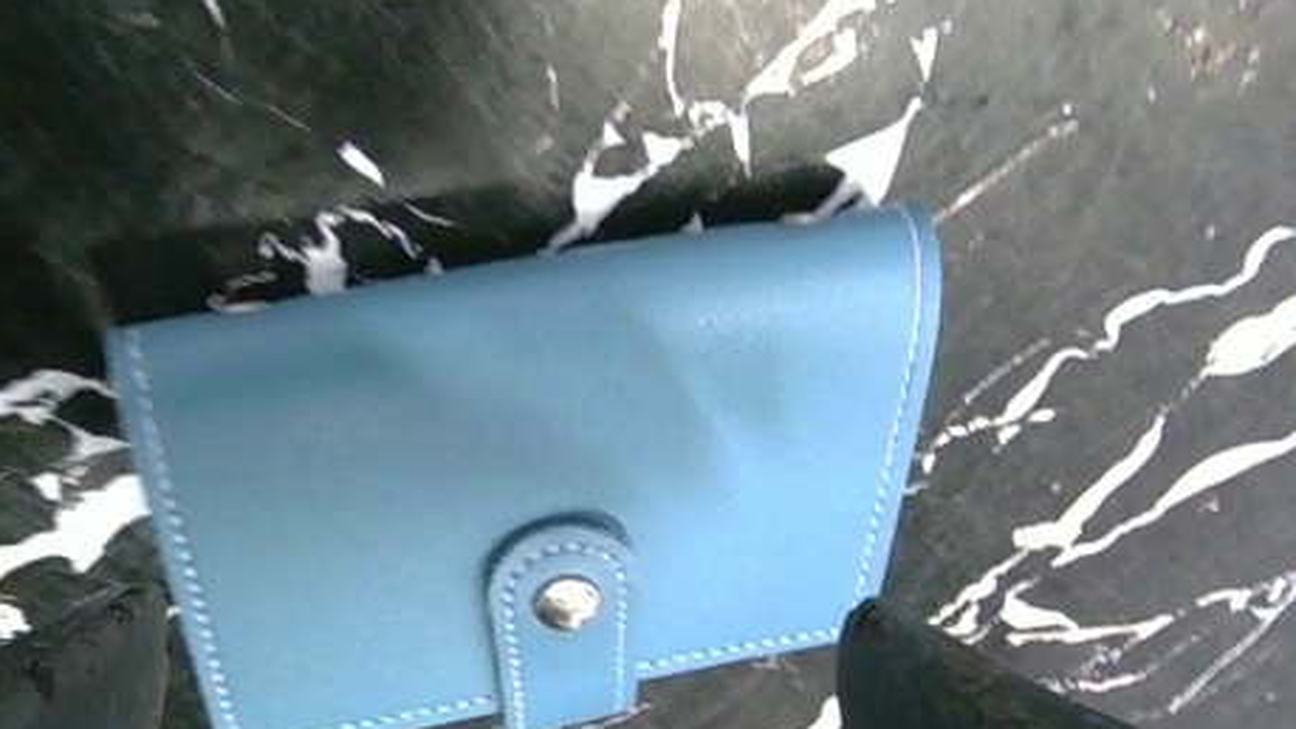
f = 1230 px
Query: Not the length, the width: how wide is the card holder?
a: 21.6 cm b: 10.6 cm c: 5.2 cm
Result: b
